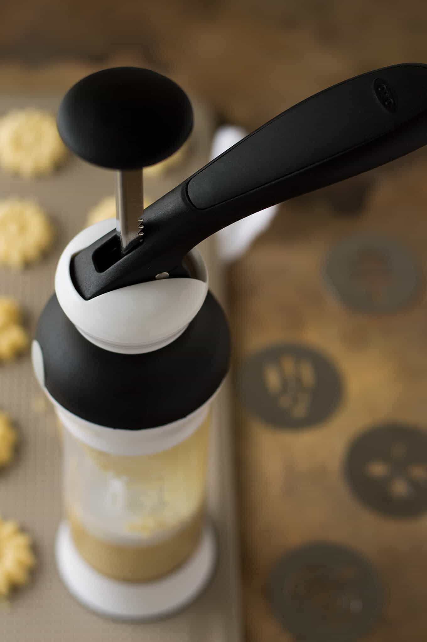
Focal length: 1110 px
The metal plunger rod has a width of 9 millimetres.
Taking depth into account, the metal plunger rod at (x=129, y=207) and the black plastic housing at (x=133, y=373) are 64 millimetres apart.
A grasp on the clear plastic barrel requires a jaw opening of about 61 millimetres.
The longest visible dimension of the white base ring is 66 millimetres.
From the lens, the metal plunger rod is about 356 millimetres away.
